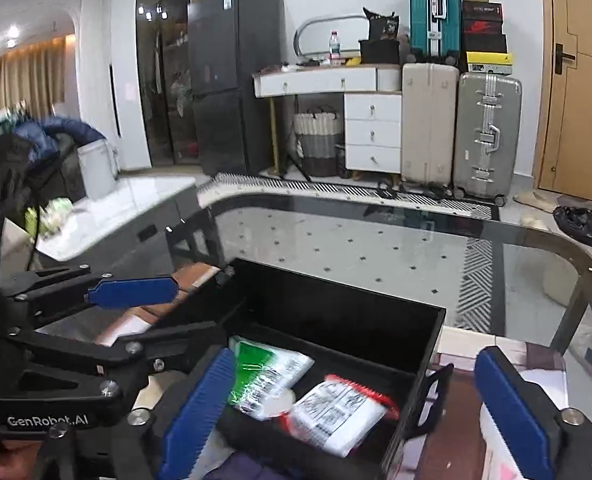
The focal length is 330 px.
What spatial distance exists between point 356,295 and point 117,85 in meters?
3.544

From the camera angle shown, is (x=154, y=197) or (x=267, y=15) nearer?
(x=154, y=197)

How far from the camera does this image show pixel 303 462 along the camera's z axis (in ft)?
0.442

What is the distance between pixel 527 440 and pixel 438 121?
71.54 inches

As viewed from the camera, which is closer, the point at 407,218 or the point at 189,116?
the point at 407,218

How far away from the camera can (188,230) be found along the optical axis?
0.588m

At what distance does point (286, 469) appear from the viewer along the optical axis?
15.7 cm

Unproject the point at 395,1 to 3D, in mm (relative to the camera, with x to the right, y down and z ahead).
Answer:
(569, -1623, 1673)

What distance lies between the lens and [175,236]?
1.842ft

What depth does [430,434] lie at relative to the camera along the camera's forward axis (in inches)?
7.07

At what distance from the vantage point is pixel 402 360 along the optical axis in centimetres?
22.1

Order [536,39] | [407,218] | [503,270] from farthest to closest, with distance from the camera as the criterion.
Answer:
1. [536,39]
2. [407,218]
3. [503,270]

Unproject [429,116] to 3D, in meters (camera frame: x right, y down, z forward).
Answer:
(0.702, -0.696, 1.588)

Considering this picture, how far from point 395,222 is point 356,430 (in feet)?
1.356

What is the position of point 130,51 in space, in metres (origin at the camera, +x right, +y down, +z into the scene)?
(-1.678, -1.808, 2.443)

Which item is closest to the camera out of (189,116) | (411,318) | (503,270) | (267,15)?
(411,318)

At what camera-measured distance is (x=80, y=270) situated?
18.4 cm

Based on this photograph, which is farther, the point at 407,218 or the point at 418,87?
the point at 418,87

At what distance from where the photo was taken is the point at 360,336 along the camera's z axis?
234mm

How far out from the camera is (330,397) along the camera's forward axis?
0.195 metres

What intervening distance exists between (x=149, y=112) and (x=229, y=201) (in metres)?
2.645

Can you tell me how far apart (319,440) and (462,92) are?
1762 mm

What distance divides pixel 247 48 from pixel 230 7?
34.8 cm
